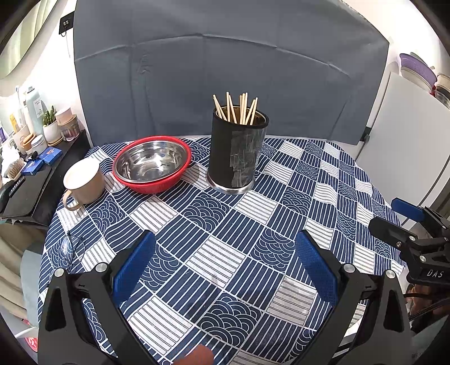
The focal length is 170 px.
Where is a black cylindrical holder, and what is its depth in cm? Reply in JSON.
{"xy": [236, 145], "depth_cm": 29.7}
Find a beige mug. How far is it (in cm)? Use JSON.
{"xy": [85, 179], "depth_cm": 27.0}
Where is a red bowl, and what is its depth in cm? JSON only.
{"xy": [157, 186], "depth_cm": 31.5}
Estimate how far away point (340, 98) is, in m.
0.501
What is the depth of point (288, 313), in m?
0.202
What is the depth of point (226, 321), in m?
0.193
